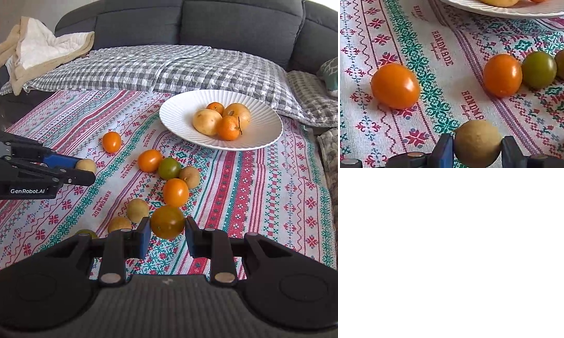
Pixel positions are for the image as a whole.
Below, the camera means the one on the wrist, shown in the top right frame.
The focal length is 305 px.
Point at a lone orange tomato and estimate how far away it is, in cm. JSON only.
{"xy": [395, 85], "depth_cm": 21.3}
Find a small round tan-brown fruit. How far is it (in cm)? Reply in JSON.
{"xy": [478, 143], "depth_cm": 14.4}
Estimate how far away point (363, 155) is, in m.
0.186
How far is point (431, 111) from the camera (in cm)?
22.7
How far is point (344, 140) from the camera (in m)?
0.192
